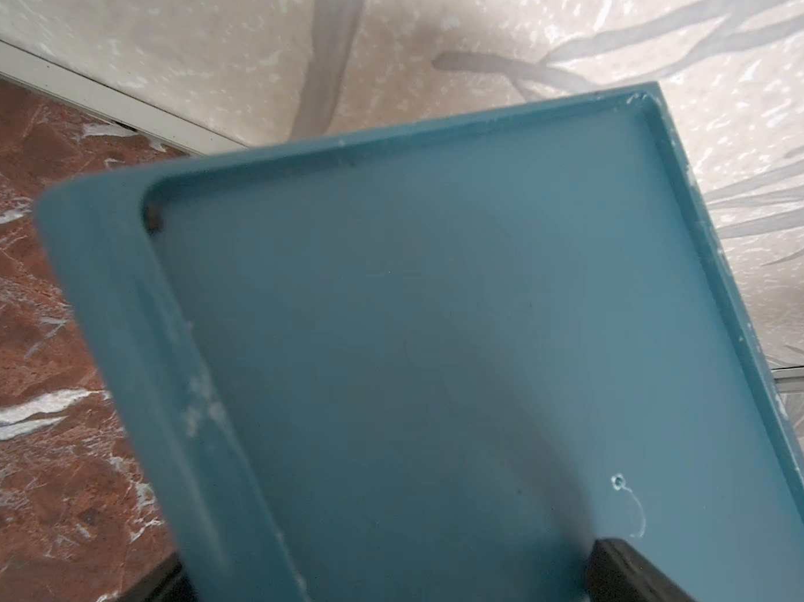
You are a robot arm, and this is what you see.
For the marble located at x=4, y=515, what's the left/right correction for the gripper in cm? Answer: left by 21.5cm
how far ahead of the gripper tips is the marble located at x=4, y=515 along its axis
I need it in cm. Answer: 8.6cm
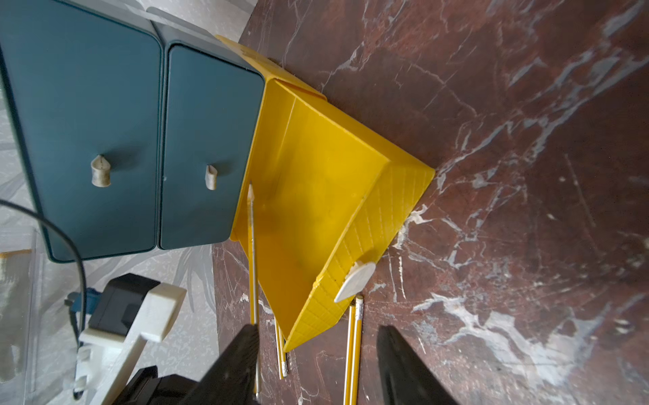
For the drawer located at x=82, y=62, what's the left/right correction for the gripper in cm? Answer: left by 14.6cm
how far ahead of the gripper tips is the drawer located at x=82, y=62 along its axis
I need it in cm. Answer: 9.9cm
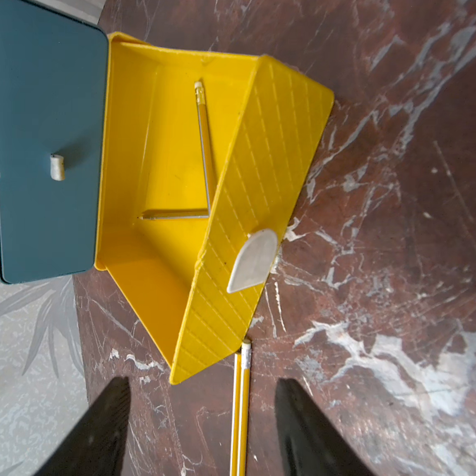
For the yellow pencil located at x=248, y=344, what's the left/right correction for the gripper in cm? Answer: right by 3.5cm
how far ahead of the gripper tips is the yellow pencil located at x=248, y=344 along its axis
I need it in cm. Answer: 9.4cm
